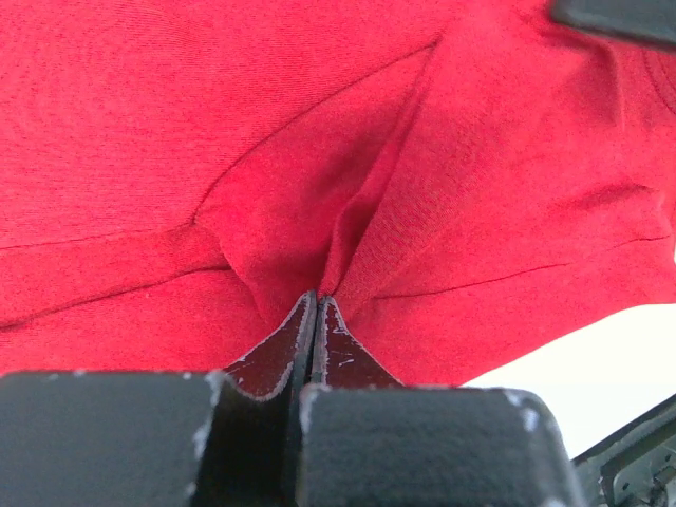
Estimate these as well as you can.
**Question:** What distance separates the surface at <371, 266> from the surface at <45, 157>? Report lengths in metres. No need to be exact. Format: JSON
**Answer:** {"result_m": 0.12}

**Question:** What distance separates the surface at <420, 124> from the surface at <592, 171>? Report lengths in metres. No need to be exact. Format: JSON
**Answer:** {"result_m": 0.11}

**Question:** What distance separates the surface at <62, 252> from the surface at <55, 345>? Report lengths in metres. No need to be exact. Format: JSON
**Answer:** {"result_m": 0.03}

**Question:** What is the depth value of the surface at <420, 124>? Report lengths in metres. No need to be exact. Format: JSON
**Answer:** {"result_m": 0.17}

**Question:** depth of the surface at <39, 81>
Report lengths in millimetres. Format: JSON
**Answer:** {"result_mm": 129}

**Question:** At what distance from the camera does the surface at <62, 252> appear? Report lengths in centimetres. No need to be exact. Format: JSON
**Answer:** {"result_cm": 14}

